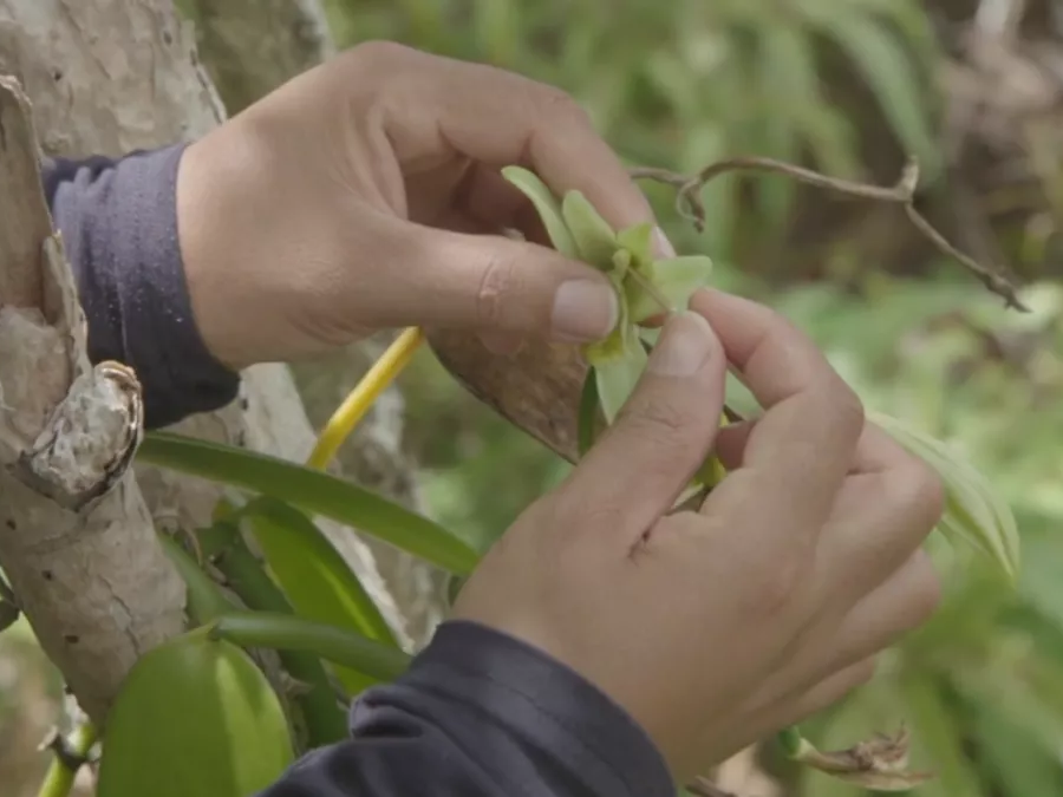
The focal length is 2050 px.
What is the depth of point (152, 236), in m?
0.622
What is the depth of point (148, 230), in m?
0.623
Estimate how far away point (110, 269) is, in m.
0.623
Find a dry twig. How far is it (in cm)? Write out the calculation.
Pixel: (830, 184)
Edges: (628, 170), (1029, 309)
Apparent size = √((1029 − 628)² + (309 − 170)²) = 424 px
Physical size ≈ 14.0 cm
Distance = focal length × physical size / apparent size = 2050 × 14.0 / 424 = 67.7 cm
